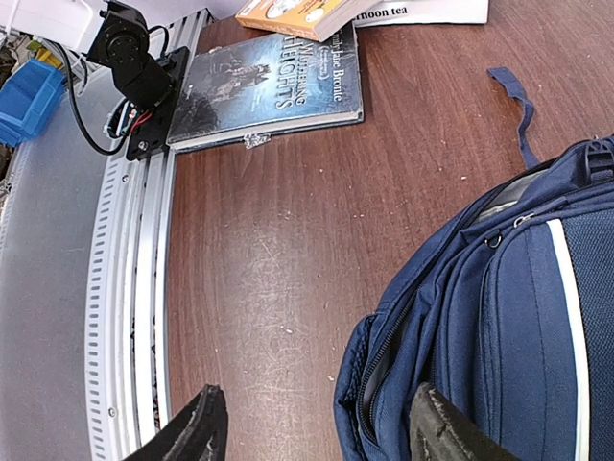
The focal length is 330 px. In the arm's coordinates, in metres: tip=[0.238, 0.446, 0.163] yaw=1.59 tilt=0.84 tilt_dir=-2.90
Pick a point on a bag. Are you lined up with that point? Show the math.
Bag: at (495, 316)
Where the gripper would land if lowered vertically: (357, 379)
Gap right in the image ≈ 0.083 m
Gap up in the image ≈ 0.029 m
Image right, in the arm's axes = (cos(yaw), sin(yaw)) = (cos(1.59), sin(1.59)) = (-0.019, 1.000)
Image up, in the arm's axes = (-sin(yaw), cos(yaw)) = (-1.000, -0.019)
Move = gap right × image right + gap up × image up = 0.083 × (-0.019, 1.000) + 0.029 × (-1.000, -0.019) = (-0.031, 0.082) m
Target = tip + move = (0.238, 0.446) + (-0.031, 0.082) = (0.207, 0.528) m
Length of the move = √((-0.031)² + 0.082²) = 0.088 m
Lined up (within 0.02 m)? 0.088 ≥ 0.02, so no
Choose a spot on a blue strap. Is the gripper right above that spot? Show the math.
Blue strap: at (502, 74)
Where the gripper would land if lowered vertically: (357, 379)
Gap right in the image ≈ 0.169 m
Gap up in the image ≈ 0.261 m
Image right, in the arm's axes = (cos(yaw), sin(yaw)) = (cos(1.59), sin(1.59)) = (-0.019, 1.000)
Image up, in the arm's axes = (-sin(yaw), cos(yaw)) = (-1.000, -0.019)
Move = gap right × image right + gap up × image up = 0.169 × (-0.019, 1.000) + 0.261 × (-1.000, -0.019) = (-0.264, 0.164) m
Target = tip + move = (0.238, 0.446) + (-0.264, 0.164) = (-0.026, 0.610) m
Length of the move = √((-0.264)² + 0.164²) = 0.311 m
Lined up (within 0.02 m)? 0.311 ≥ 0.02, so no
